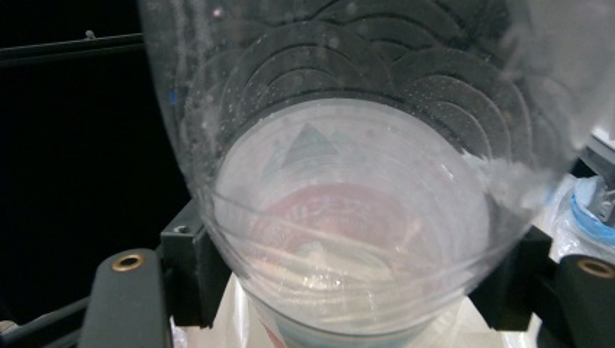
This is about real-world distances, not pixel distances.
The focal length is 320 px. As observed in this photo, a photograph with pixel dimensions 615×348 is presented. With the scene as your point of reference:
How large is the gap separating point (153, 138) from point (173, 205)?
0.220 m

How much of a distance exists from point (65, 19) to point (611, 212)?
0.997m

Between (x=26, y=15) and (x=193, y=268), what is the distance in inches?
37.54

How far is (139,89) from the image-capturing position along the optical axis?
834 mm

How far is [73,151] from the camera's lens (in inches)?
32.72

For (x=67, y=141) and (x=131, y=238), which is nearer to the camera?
(x=67, y=141)

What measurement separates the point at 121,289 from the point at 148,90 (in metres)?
0.908

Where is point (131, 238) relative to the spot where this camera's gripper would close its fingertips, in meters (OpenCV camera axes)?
(-0.558, 0.196, 0.868)

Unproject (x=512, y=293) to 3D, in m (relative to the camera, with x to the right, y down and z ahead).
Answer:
(0.050, 0.029, 0.076)

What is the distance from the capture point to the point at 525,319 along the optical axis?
0.077 meters

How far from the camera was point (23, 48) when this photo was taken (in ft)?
2.358

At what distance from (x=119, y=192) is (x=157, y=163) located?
137 mm

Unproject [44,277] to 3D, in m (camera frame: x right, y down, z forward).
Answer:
(-0.779, 0.309, 0.928)

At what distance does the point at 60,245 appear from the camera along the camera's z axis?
0.907 metres

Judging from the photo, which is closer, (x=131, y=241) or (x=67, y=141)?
(x=67, y=141)

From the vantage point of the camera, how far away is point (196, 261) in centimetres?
7.5

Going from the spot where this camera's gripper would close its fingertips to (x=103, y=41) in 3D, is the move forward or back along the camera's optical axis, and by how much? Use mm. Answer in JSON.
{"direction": "forward", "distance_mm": 651}

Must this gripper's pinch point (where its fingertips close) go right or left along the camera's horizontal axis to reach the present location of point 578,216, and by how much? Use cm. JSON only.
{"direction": "right", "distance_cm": 12.2}

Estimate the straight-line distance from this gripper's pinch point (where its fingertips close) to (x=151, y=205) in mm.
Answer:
981

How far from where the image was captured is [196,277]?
0.249 ft

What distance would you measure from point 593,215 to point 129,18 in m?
0.945

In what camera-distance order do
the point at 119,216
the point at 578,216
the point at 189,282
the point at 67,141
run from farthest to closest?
the point at 119,216, the point at 67,141, the point at 578,216, the point at 189,282

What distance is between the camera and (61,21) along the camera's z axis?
2.408 feet

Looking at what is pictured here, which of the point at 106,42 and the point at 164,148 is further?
the point at 164,148

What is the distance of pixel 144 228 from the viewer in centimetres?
98.0

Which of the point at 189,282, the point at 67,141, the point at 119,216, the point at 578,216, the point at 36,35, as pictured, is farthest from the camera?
the point at 119,216

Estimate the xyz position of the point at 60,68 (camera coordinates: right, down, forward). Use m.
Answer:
(-0.597, -0.254, 0.756)
